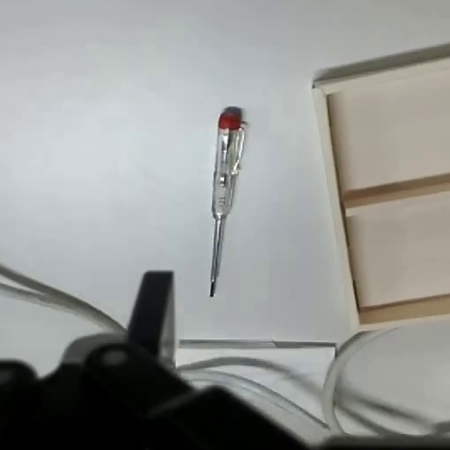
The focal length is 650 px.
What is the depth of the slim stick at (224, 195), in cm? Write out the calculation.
True size ≈ 14.5 cm
Edges: (215, 295), (234, 105)
Apparent size = √((234 - 215)² + (295 - 105)²) = 191 px
Distance from the camera = focal length · true size / apparent size = 650 · 14.5 / 191 = 49.3 cm
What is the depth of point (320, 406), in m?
0.521
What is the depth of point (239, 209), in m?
0.470
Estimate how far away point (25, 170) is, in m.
0.468
